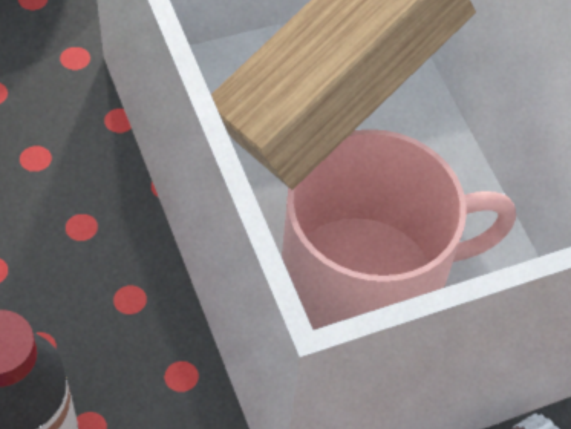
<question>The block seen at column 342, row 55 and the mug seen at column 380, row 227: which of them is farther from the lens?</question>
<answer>The mug.</answer>
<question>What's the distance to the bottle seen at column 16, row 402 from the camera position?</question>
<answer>0.537 m.</answer>
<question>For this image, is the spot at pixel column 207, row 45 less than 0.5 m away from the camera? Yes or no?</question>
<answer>No.</answer>
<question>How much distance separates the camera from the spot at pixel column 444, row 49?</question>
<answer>0.743 m.</answer>
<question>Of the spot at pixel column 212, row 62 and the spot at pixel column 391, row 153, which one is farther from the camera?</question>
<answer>The spot at pixel column 212, row 62.</answer>
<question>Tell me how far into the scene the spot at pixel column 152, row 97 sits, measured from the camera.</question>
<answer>0.627 m.</answer>
